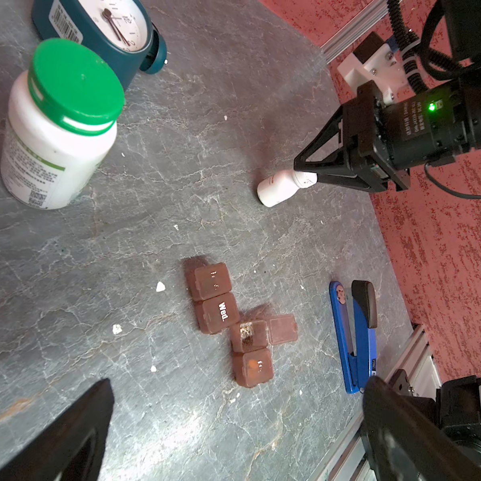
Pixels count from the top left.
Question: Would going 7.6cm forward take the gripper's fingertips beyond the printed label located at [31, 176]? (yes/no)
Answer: no

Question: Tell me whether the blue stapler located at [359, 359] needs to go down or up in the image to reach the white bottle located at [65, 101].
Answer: up

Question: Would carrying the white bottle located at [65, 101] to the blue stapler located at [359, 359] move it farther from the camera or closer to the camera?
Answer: farther

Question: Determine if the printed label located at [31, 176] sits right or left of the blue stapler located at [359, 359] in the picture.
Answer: left

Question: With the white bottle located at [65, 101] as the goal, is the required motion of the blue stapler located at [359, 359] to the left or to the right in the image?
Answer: left

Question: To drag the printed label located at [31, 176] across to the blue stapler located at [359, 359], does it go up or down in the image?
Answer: down

